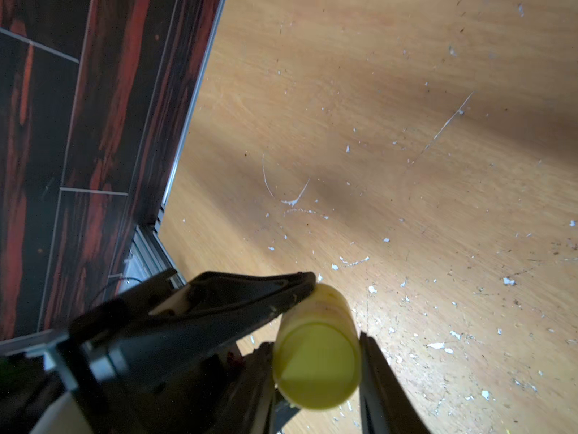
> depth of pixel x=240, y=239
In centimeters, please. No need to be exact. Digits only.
39
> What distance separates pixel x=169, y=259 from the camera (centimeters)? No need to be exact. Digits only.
55
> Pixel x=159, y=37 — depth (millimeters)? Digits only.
506
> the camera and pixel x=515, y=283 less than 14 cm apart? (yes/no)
No
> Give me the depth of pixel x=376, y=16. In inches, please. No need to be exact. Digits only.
10
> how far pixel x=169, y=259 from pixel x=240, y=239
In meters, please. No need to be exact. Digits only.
0.24
